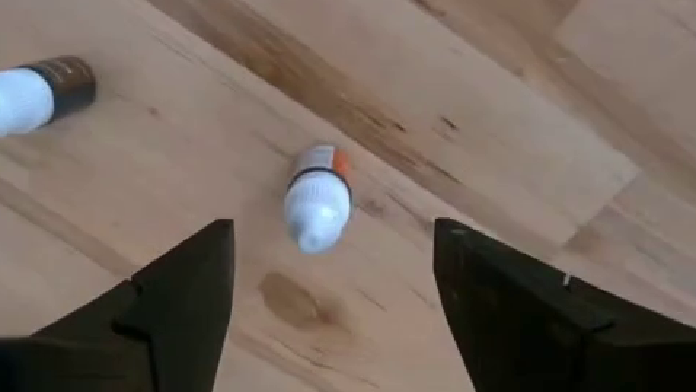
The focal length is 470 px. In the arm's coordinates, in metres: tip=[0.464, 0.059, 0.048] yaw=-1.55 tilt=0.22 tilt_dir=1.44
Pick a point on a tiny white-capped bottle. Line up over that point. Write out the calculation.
Tiny white-capped bottle: pixel (316, 197)
Where the gripper would land: (348, 210)
Offset right in the picture ≈ -0.008 m
Offset up in the picture ≈ 0.004 m
Picture right, in the arm's axes = (cos(yaw), sin(yaw)) = (cos(-1.55), sin(-1.55)) = (0.021, -1.000)
Picture up, in the arm's axes = (-sin(yaw), cos(yaw)) = (1.000, 0.021)
Move = offset right · picture right + offset up · picture up = -0.008 · (0.021, -1.000) + 0.004 · (1.000, 0.021) = (0.004, 0.008) m
New position = tip + move = (0.464, 0.059) + (0.004, 0.008) = (0.468, 0.067) m
Distance to move = √(0.004² + 0.008²) = 0.009 m
Lined up before moving (within 0.02 m)? 0.009 < 0.02, so yes
